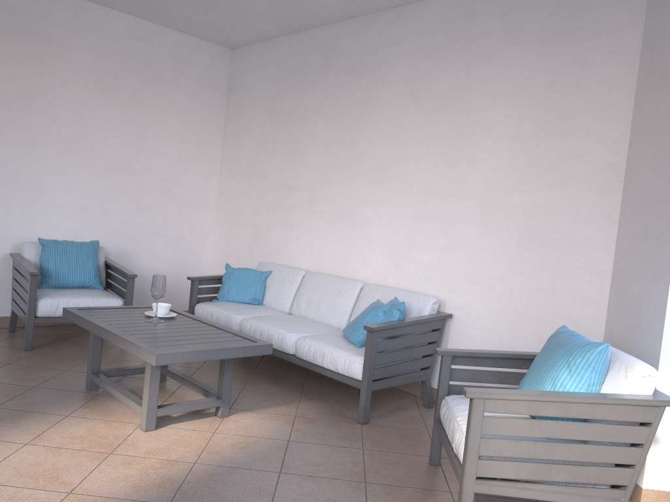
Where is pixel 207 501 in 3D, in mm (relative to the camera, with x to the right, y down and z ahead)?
(-523, 1025, 2370)

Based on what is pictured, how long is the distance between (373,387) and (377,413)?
312mm

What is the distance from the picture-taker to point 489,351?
117 inches

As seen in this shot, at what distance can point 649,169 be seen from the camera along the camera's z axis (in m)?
2.97

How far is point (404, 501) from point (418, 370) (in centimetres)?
133

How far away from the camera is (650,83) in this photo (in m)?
3.06

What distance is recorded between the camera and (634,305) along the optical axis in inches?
117

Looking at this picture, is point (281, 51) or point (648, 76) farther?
point (281, 51)

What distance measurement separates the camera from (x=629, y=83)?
127 inches

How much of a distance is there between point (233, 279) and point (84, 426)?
2.16 m

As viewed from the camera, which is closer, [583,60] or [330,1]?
[583,60]

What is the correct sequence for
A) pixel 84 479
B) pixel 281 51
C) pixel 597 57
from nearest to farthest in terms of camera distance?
pixel 84 479
pixel 597 57
pixel 281 51

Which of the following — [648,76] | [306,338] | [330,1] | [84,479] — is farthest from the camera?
[330,1]

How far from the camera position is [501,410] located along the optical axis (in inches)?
87.9

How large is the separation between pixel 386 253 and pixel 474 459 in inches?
93.2

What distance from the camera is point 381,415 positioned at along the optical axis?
3.69m

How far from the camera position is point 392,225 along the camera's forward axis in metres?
4.44

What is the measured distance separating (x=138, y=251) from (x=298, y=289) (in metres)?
1.83

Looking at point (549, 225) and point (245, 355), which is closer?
point (245, 355)

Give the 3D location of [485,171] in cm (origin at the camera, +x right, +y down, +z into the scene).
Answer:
(100, -53, 388)

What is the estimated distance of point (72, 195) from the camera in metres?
5.20

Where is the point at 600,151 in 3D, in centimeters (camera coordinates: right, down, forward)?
(153, -57, 334)

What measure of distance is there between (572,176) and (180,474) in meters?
2.69
